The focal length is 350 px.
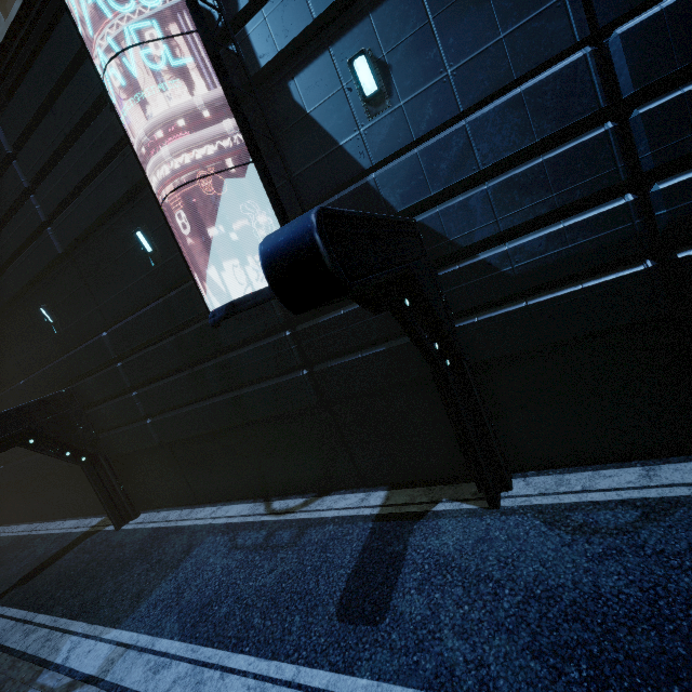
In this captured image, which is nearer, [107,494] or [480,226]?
[480,226]

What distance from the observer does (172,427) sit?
388 inches

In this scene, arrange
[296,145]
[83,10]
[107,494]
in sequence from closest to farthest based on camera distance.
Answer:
1. [296,145]
2. [83,10]
3. [107,494]

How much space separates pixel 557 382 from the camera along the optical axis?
5.71m

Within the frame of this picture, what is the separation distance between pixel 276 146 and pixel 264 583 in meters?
7.90

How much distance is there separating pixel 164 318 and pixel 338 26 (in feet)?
23.0

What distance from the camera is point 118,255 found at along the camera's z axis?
8.99 meters

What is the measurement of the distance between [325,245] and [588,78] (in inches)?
178

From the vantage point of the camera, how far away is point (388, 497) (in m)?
7.28

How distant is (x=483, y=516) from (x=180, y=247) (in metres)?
7.69

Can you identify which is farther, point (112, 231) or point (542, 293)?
point (112, 231)

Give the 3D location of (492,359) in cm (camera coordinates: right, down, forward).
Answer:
(248, 23, 587)

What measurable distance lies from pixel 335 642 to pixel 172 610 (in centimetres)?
387

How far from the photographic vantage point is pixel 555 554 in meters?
4.63

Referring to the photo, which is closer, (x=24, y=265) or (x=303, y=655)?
(x=303, y=655)

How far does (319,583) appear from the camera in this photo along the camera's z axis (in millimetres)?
5785

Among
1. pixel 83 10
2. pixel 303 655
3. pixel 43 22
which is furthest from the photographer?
pixel 43 22

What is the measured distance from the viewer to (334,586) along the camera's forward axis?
559 cm

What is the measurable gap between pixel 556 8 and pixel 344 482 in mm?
8874

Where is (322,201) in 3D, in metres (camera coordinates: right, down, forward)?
(-0.45, -2.76, 6.62)

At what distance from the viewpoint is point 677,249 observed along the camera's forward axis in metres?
4.58

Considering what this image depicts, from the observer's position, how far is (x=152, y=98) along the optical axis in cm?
696

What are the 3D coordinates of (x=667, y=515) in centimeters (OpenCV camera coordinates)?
(421, 221, 452)
